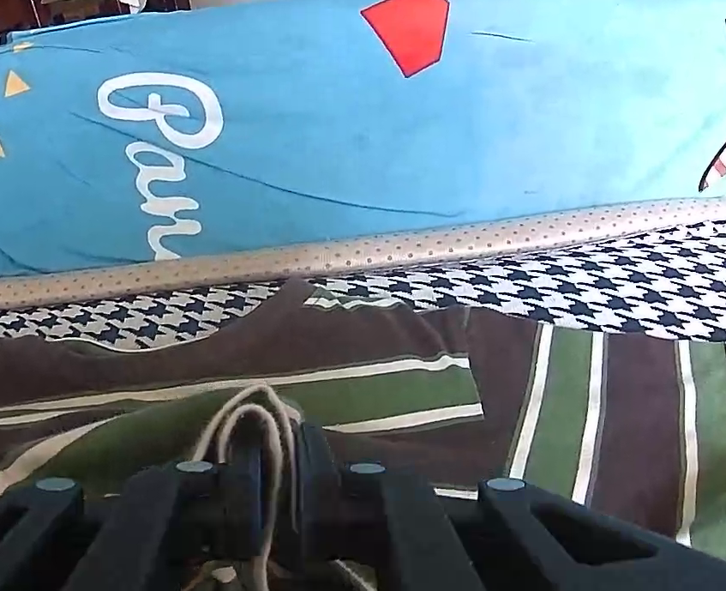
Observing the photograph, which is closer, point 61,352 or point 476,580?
point 476,580

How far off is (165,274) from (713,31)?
456mm

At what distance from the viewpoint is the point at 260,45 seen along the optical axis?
0.398 metres

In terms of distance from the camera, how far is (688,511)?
0.232 metres

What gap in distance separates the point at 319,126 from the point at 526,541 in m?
0.371

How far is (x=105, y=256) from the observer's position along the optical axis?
0.421 meters

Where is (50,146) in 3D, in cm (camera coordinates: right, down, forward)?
(-21.4, -10.4, 39.5)

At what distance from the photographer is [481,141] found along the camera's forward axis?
0.424 meters

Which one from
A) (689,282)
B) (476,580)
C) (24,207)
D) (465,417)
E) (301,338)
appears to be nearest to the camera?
(476,580)

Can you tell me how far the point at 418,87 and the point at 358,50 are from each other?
47 millimetres

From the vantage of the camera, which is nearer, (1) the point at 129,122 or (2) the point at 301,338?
(2) the point at 301,338

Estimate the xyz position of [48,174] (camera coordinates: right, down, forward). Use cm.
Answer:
(-21.7, -8.5, 40.1)

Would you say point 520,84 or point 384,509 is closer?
point 384,509

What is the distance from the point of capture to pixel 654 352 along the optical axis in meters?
0.313

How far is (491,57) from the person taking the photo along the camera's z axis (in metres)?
0.413

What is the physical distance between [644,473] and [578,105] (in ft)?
0.895

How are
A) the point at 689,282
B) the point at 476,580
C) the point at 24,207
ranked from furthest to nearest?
the point at 24,207 > the point at 689,282 > the point at 476,580

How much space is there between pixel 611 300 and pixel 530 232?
0.261 feet

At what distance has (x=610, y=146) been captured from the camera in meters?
0.433

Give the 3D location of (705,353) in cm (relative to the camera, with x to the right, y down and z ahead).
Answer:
(18.5, 3.1, 30.7)

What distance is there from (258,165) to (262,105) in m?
0.040

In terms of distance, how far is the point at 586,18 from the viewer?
414 mm

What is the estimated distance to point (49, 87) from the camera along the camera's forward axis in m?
0.388
